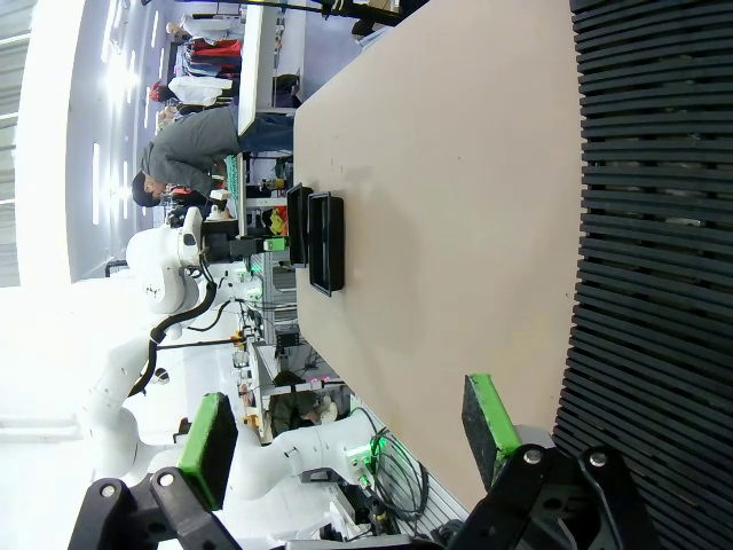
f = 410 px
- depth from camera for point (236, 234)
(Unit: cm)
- about 79.3 cm
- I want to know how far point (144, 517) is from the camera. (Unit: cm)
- about 8.5 cm
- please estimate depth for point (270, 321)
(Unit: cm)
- about 257.4 cm
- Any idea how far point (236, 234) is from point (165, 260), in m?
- about 0.154 m
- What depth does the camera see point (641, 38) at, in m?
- about 0.181 m
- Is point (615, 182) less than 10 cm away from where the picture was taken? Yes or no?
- no
